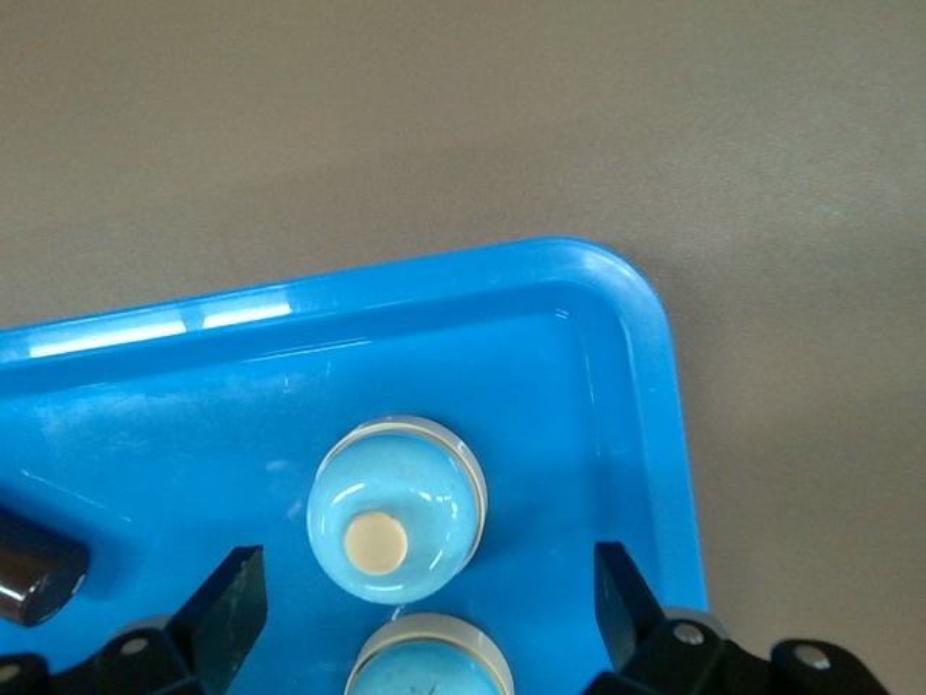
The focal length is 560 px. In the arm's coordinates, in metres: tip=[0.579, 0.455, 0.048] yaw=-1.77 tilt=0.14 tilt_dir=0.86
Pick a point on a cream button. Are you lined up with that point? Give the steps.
Cream button: at (374, 539)
Where the gripper would land: (437, 536)
Offset right in the picture: about -0.019 m
Offset up in the picture: about 0.001 m
Picture right, in the arm's axes = (cos(yaw), sin(yaw)) = (cos(-1.77), sin(-1.77)) = (-0.198, -0.980)
Picture up, in the arm's axes = (-sin(yaw), cos(yaw)) = (0.980, -0.198)
Move = offset right * picture right + offset up * picture up = -0.019 * (-0.198, -0.980) + 0.001 * (0.980, -0.198) = (0.005, 0.018) m
Goal = tip + move = (0.579, 0.455) + (0.005, 0.018) = (0.584, 0.473) m
Length of the move = sqrt(0.005^2 + 0.018^2) = 0.019 m
Lined up (within 0.02 m)? 0.019 < 0.02, so yes
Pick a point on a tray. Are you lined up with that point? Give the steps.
Tray: at (168, 430)
Where the gripper would land: (437, 536)
Offset right in the picture: about -0.112 m
Offset up in the picture: about 0.026 m
Picture right, in the arm's axes = (cos(yaw), sin(yaw)) = (cos(-1.77), sin(-1.77)) = (-0.198, -0.980)
Picture up, in the arm's axes = (-sin(yaw), cos(yaw)) = (0.980, -0.198)
Move = offset right * picture right + offset up * picture up = -0.112 * (-0.198, -0.980) + 0.026 * (0.980, -0.198) = (0.048, 0.105) m
Goal = tip + move = (0.579, 0.455) + (0.048, 0.105) = (0.627, 0.560) m
Length of the move = sqrt(0.048^2 + 0.105^2) = 0.115 m
Lined up (within 0.02 m)? 0.115 >= 0.02, so no
